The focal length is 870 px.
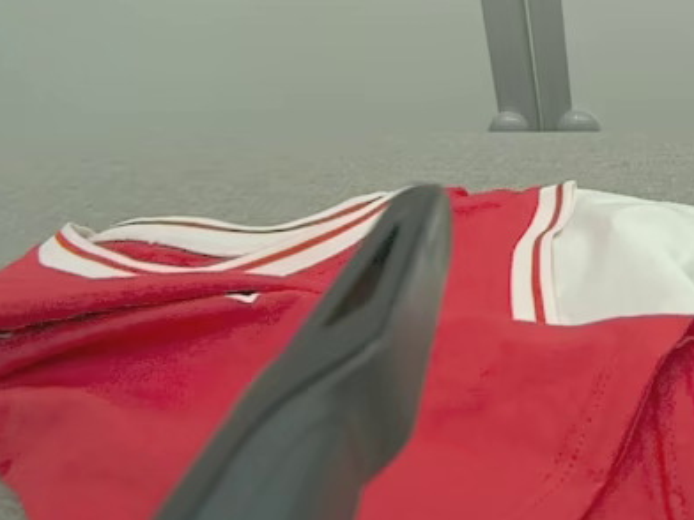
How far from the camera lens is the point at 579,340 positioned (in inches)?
10.44

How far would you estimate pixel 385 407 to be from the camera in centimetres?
9.1

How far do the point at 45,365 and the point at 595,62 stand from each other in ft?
1.805

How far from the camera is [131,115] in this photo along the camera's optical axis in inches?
38.97

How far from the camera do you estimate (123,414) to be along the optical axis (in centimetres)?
30.2

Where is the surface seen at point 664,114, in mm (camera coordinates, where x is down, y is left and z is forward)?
(-126, -277, 733)

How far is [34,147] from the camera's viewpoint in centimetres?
59.7

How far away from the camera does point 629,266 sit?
297 millimetres

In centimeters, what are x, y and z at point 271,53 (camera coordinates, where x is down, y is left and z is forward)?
(-19.9, 7.1, 87.6)

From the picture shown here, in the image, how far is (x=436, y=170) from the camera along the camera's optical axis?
449mm

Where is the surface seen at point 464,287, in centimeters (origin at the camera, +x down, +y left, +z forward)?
(1.1, -4.4, 33.2)

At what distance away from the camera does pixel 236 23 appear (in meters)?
0.874

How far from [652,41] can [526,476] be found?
0.565 m

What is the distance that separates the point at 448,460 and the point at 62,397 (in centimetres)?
13.0

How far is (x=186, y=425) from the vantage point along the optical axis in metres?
0.293

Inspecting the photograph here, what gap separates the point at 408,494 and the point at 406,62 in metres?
0.622

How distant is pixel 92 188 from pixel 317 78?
39.2cm
